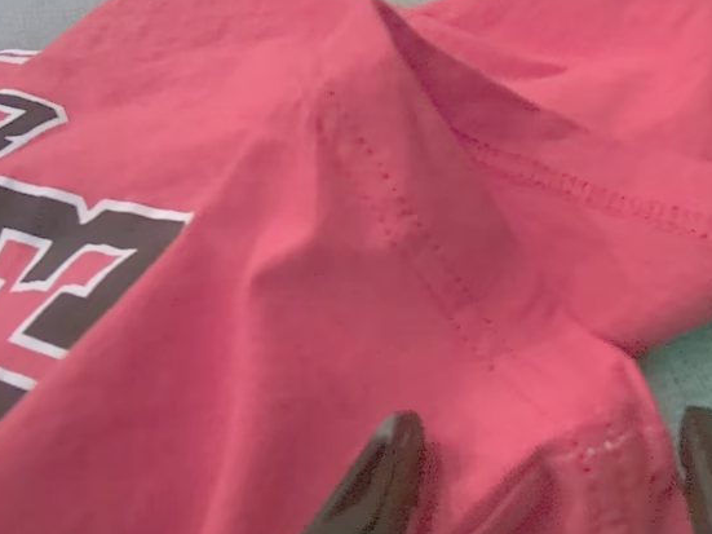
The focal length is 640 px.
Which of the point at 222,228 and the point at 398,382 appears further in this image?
the point at 222,228

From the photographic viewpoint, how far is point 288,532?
4.02 inches

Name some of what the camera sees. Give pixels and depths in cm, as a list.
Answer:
- garment (231, 252): 13.0 cm

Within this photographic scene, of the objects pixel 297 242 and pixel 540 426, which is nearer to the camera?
pixel 540 426

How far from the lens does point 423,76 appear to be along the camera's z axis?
0.14 metres

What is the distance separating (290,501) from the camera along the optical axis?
104mm

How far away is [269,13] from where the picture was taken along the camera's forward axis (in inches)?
8.42

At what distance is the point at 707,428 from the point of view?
8.4 centimetres

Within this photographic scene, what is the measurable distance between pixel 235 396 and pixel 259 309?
15 millimetres

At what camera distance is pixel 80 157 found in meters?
0.20

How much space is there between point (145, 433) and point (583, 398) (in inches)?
2.91

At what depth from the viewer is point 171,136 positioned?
7.33 inches

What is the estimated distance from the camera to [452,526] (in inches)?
3.54

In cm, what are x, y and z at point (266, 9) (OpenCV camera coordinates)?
(-2.4, -7.4, 21.5)

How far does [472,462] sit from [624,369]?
0.03 meters

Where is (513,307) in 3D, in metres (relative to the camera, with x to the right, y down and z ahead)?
(0.027, 0.007, 0.111)
